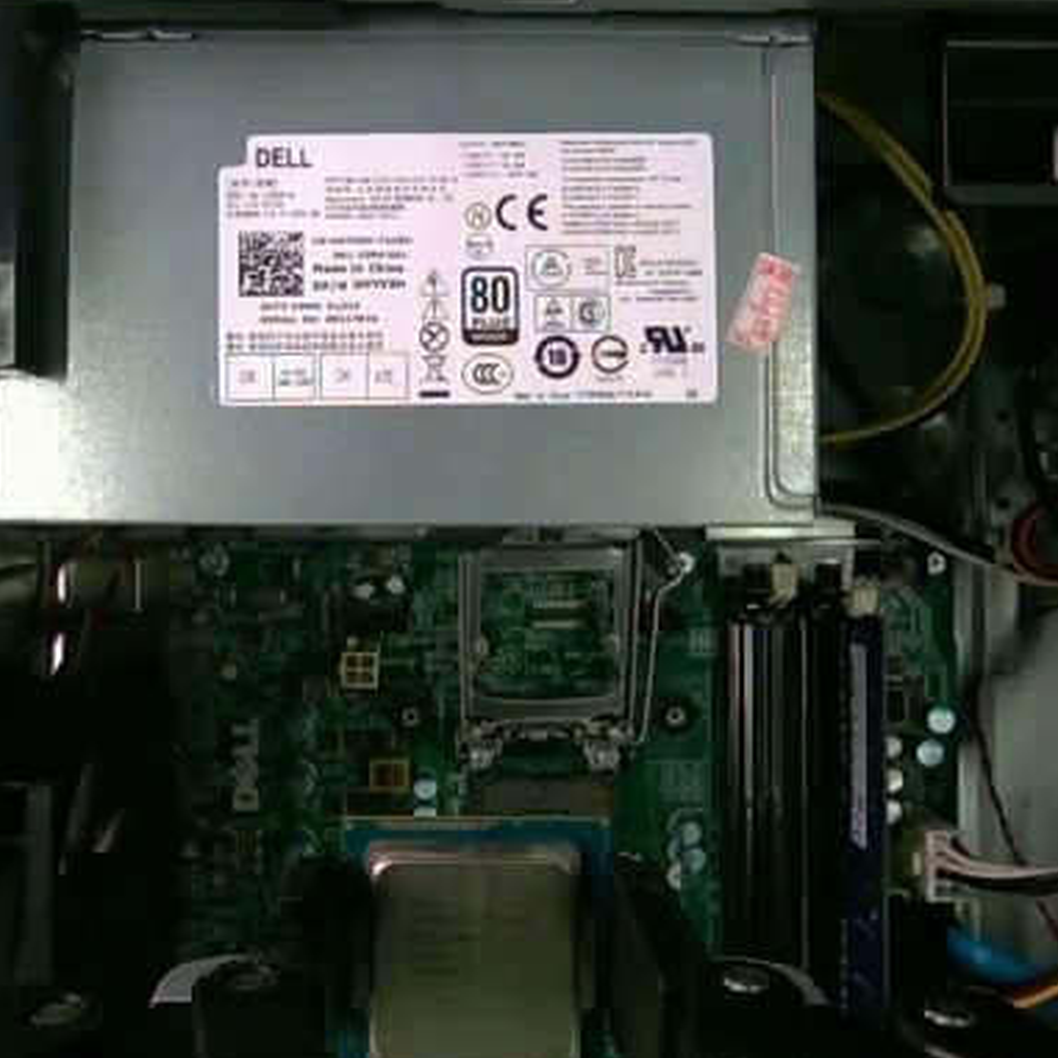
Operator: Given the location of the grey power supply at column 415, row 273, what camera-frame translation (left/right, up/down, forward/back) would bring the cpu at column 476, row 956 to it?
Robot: 0.8 centimetres left, 9.8 centimetres up, 2.0 centimetres forward
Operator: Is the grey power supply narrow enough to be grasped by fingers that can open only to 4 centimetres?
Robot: no
